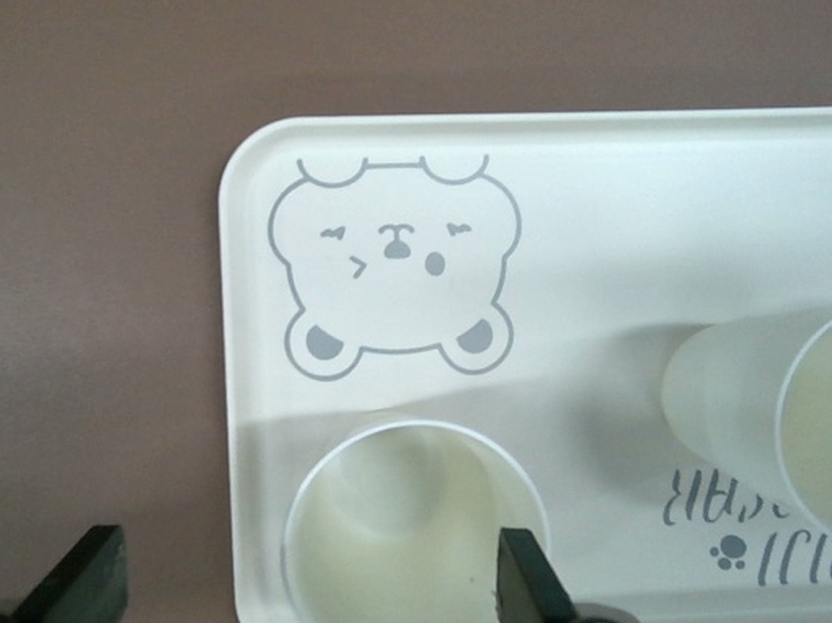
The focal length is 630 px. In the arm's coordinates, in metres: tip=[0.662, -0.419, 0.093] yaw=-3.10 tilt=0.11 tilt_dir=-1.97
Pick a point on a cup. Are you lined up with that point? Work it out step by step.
Cup: at (398, 516)
Going straight down, the gripper lands at: (315, 482)
Error right in the picture ≈ 0.033 m
Error up in the picture ≈ -0.015 m
Picture right, in the arm's axes = (cos(yaw), sin(yaw)) = (cos(-3.10), sin(-3.10)) = (-0.999, -0.042)
Picture up, in the arm's axes = (-sin(yaw), cos(yaw)) = (0.042, -0.999)
Move = error right * picture right + error up * picture up = 0.033 * (-0.999, -0.042) + (-0.015) * (0.042, -0.999) = (-0.034, 0.014) m
Target = tip + move = (0.662, -0.419) + (-0.034, 0.014) = (0.628, -0.405) m
Length of the move = sqrt((-0.034)^2 + 0.014^2) = 0.037 m
Lined up (within 0.02 m)? 0.037 >= 0.02, so no
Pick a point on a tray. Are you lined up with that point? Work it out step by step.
Tray: at (583, 238)
Going straight down, the gripper lands at: (315, 482)
Error right in the picture ≈ 0.113 m
Error up in the picture ≈ 0.096 m
Picture right, in the arm's axes = (cos(yaw), sin(yaw)) = (cos(-3.10), sin(-3.10)) = (-0.999, -0.042)
Picture up, in the arm's axes = (-sin(yaw), cos(yaw)) = (0.042, -0.999)
Move = error right * picture right + error up * picture up = 0.113 * (-0.999, -0.042) + 0.096 * (0.042, -0.999) = (-0.109, -0.101) m
Target = tip + move = (0.662, -0.419) + (-0.109, -0.101) = (0.553, -0.520) m
Length of the move = sqrt((-0.109)^2 + (-0.101)^2) = 0.149 m
Lined up (within 0.02 m)? 0.149 >= 0.02, so no
